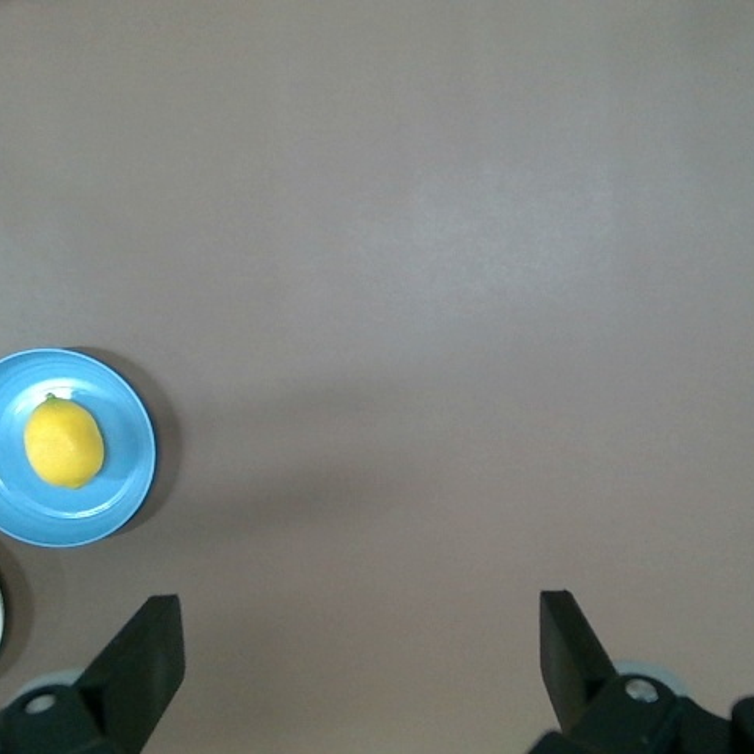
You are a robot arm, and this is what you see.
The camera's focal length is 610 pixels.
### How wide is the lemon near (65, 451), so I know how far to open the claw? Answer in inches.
3 inches

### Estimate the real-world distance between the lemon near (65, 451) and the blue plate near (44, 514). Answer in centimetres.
11 centimetres

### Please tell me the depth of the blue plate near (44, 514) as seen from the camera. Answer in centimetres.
61 centimetres

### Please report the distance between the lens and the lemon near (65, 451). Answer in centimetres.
55 centimetres

